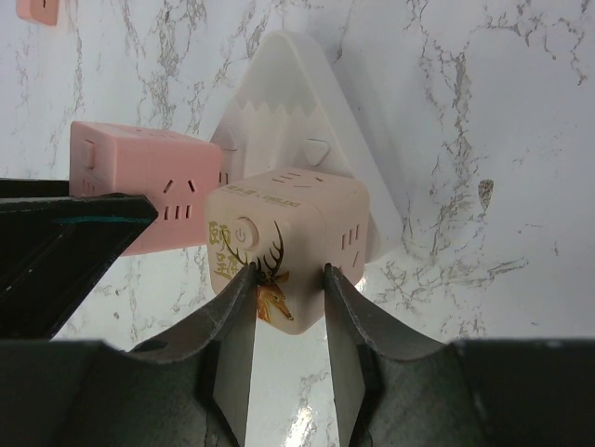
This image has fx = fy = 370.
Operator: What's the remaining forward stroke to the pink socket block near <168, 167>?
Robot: 5.7 centimeters
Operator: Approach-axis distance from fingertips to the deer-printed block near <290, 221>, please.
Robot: 0.6 centimeters
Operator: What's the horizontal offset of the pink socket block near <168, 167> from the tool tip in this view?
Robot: Left: 6.0 centimeters
